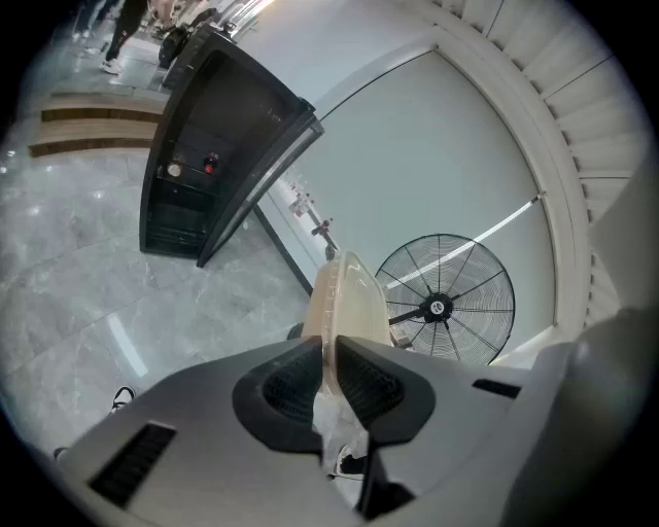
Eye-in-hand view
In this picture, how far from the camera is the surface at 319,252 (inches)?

Looks like 67.6 in.

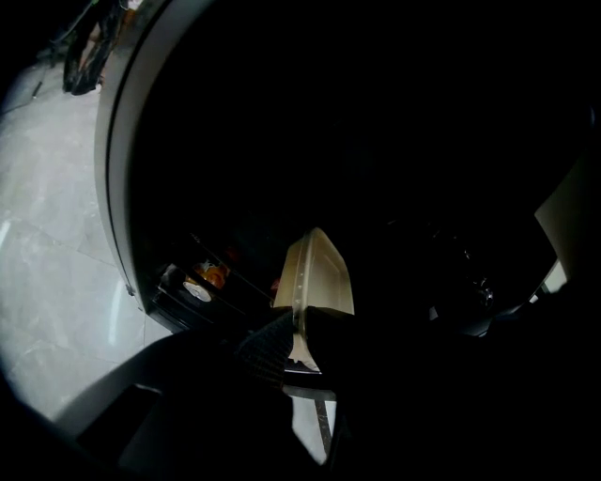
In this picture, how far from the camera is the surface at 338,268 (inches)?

Looks like 8.3 in.

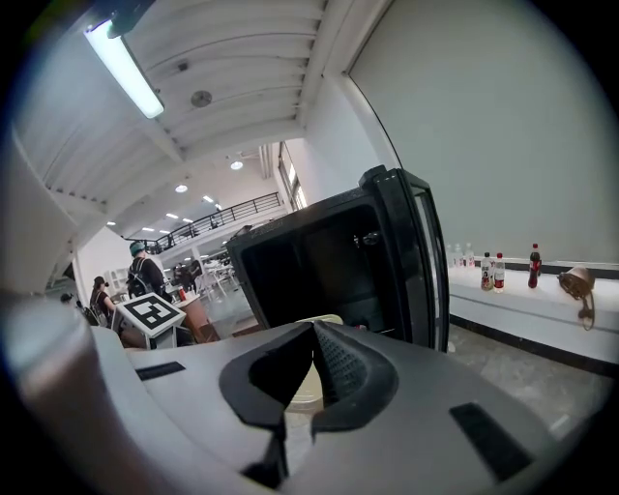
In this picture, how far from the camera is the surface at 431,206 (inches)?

Looks like 18.5 in.

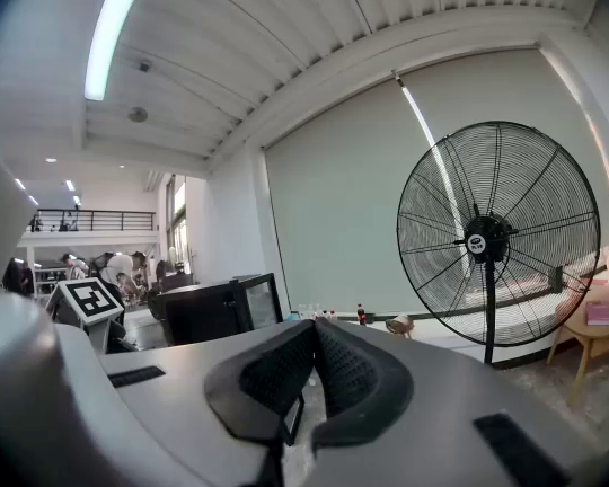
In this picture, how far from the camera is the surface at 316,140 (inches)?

Looks like 72.3 in.

